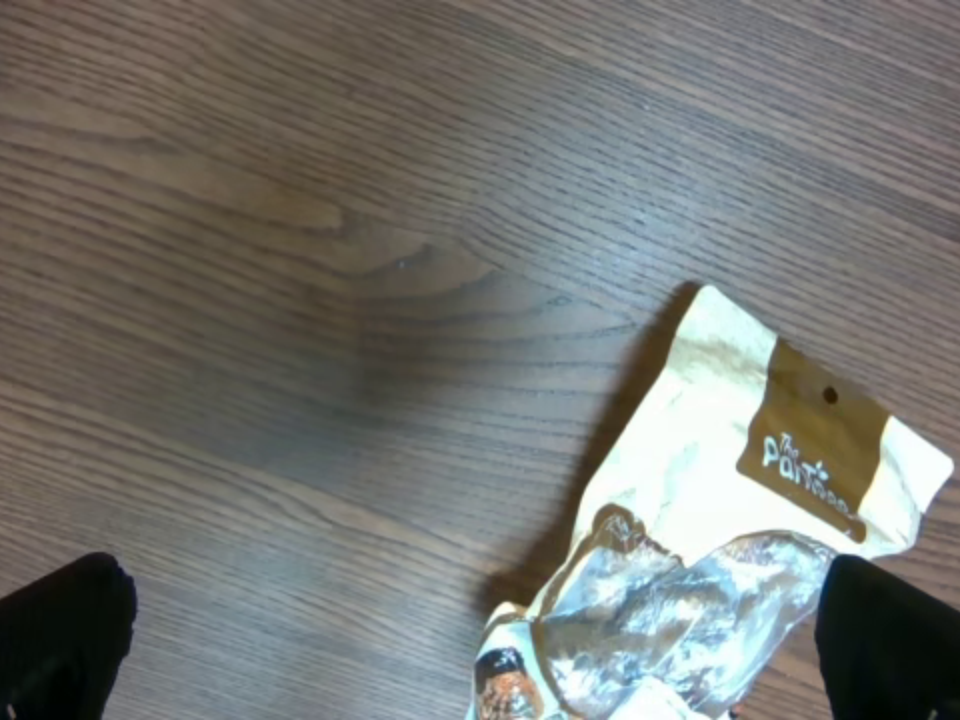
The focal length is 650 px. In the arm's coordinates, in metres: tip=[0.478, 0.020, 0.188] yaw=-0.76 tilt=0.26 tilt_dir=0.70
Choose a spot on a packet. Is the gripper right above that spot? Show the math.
Packet: pixel (765, 477)
Spot straight below the gripper: (447, 352)
Gap right in the image ≈ 0.130 m
Gap up in the image ≈ -0.044 m
Image right, in the arm's axes = (cos(yaw), sin(yaw)) = (cos(-0.76), sin(-0.76)) = (0.725, -0.689)
Image up, in the arm's axes = (-sin(yaw), cos(yaw)) = (0.689, 0.725)
Move = gap right × image right + gap up × image up = 0.130 × (0.725, -0.689) + (-0.044) × (0.689, 0.725) = (0.064, -0.121) m
Target = tip + move = (0.478, 0.020) + (0.064, -0.121) = (0.542, -0.101) m
Distance to move = √(0.064² + (-0.121)²) = 0.137 m
Lined up (within 0.02 m)? 0.137 ≥ 0.02, so no
